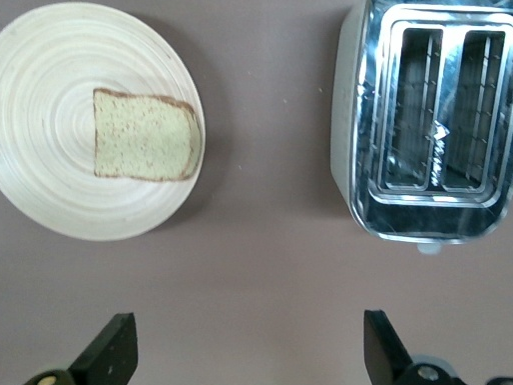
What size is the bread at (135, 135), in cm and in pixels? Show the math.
Actual size ≈ 14.4 cm
Opposite edges: (94, 132), (201, 141)
Apparent size = √((201 - 94)² + (141 - 132)²) = 107 px
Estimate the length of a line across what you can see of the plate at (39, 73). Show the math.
Actual size ≈ 30.3 cm
Opposite edges: (87, 3), (87, 239)
Apparent size = 239 - 3 = 236 px
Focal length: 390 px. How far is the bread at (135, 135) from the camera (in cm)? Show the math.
Depth = focal length × actual size / apparent size = 390 × 14.4 / 107 = 52.5 cm
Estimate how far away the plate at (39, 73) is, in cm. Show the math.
Depth = focal length × actual size / apparent size = 390 × 30.3 / 236 = 50.1 cm
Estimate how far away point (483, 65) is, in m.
0.351
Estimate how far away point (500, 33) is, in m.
0.322
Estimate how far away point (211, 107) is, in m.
0.519
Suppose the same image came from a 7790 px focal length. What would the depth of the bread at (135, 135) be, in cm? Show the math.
Depth = focal length × actual size / apparent size = 7790 × 14.4 / 107 = 1048.4 cm
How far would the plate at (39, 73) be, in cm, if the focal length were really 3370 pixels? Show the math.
Depth = focal length × actual size / apparent size = 3370 × 30.3 / 236 = 432.7 cm
